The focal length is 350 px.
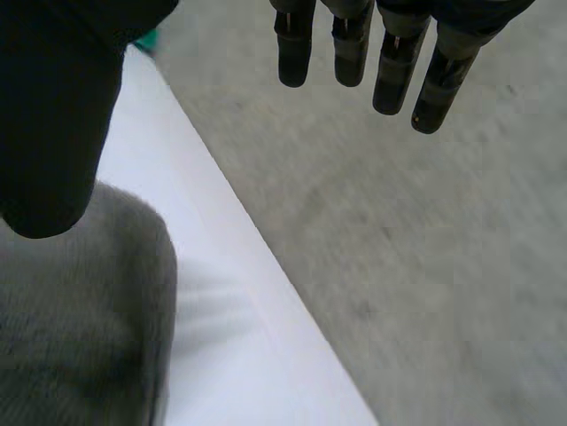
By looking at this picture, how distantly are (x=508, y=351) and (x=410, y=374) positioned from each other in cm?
12.6

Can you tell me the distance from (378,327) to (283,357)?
0.193 metres

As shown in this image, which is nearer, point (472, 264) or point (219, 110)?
point (472, 264)

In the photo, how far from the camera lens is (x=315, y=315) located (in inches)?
21.18

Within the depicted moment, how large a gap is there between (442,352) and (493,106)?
0.352 m

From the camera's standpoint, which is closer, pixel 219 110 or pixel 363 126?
pixel 363 126

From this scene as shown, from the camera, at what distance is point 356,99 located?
569 mm

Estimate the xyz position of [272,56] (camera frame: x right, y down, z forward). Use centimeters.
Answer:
(-1.5, -28.3, 64.2)

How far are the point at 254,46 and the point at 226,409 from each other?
613 millimetres

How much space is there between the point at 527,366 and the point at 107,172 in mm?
532

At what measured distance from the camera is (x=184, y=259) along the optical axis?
1.075 ft

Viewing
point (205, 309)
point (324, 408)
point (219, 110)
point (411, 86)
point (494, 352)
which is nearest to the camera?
point (205, 309)

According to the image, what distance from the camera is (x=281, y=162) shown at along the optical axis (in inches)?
23.67

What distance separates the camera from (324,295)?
539 millimetres

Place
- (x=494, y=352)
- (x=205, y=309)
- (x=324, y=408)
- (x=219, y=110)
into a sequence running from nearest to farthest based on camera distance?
(x=205, y=309) → (x=324, y=408) → (x=494, y=352) → (x=219, y=110)

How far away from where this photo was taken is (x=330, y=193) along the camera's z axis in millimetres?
561

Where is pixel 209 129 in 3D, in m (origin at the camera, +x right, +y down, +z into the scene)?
(-0.135, -0.155, 0.667)

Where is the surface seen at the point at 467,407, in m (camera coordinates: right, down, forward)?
(0.243, 0.256, 0.449)

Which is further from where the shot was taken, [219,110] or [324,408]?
[219,110]

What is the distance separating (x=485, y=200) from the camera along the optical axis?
47.9 cm

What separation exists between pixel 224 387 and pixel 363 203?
358mm

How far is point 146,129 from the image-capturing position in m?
0.465

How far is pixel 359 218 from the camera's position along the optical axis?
53.8 cm
